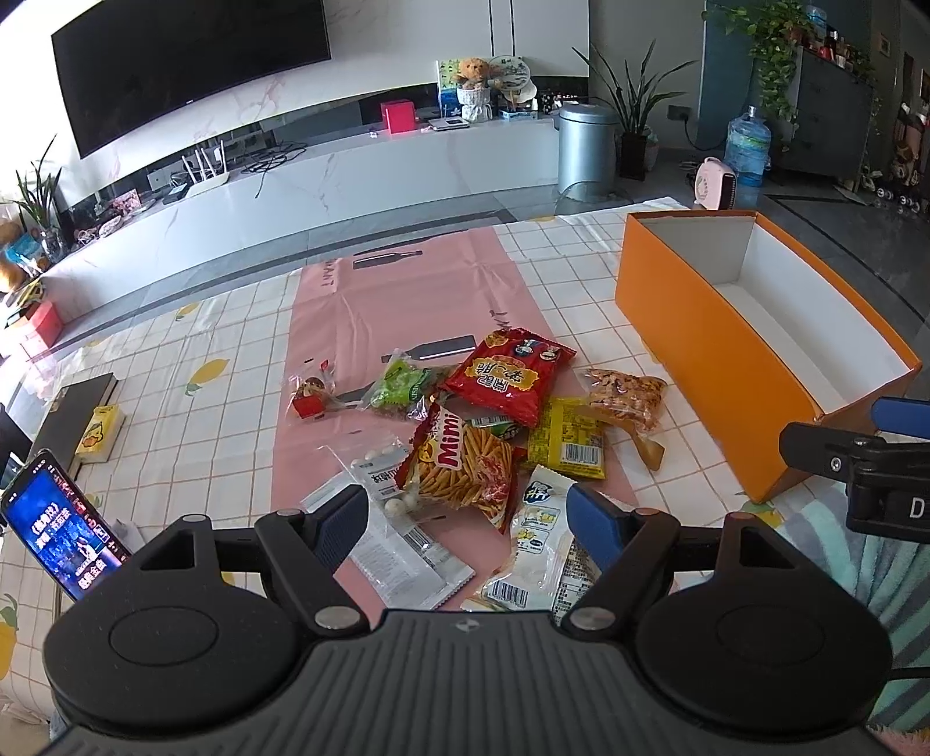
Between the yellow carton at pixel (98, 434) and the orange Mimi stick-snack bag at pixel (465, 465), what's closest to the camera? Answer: orange Mimi stick-snack bag
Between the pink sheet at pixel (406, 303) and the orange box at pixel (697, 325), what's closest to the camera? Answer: orange box
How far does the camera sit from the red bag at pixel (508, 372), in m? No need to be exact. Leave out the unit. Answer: 0.38
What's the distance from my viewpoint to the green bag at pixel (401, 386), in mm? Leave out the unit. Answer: 387
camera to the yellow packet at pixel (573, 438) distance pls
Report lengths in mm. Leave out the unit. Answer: 348
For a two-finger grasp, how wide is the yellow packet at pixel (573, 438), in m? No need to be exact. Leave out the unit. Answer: 0.06
